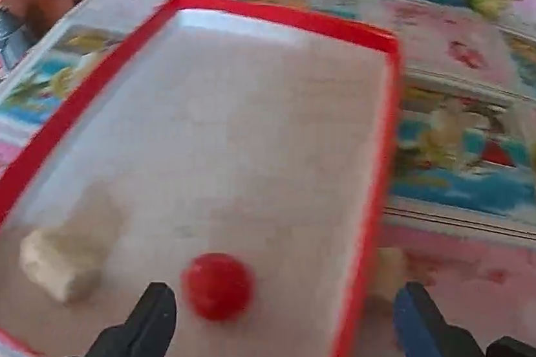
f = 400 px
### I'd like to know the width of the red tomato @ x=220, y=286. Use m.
About 0.030 meters.

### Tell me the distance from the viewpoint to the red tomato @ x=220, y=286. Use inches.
About 6.3 inches.

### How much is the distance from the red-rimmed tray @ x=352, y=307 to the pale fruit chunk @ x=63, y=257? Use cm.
About 13.2 centimeters.

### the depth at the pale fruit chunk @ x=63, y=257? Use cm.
About 16.2 centimeters.

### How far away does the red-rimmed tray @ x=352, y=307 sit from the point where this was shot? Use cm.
About 15.8 centimeters.

